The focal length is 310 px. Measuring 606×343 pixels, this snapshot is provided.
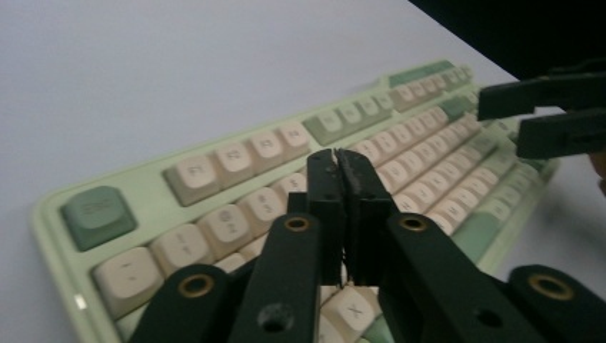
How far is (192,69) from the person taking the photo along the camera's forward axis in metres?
0.229

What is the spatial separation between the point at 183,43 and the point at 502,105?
0.243 metres

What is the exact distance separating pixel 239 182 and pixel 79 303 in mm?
71

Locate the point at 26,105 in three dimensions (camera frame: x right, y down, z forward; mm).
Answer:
(-149, -36, 166)

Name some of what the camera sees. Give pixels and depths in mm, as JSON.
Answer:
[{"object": "keyboard", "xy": [215, 160], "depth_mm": 135}]

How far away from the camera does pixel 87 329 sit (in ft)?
0.307

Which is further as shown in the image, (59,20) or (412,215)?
(59,20)

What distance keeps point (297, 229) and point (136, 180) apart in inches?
3.40

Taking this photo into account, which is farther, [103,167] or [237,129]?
[237,129]

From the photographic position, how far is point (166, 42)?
0.240 m

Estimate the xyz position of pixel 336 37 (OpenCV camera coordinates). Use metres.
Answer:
(0.039, -0.148, 0.343)

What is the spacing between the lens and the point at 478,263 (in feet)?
0.541

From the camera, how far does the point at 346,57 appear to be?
0.320 metres

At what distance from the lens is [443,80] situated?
0.874 feet

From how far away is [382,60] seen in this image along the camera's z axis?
34.5 centimetres

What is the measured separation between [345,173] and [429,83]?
197 mm

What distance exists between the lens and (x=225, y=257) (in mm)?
120

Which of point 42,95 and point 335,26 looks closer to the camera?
point 42,95
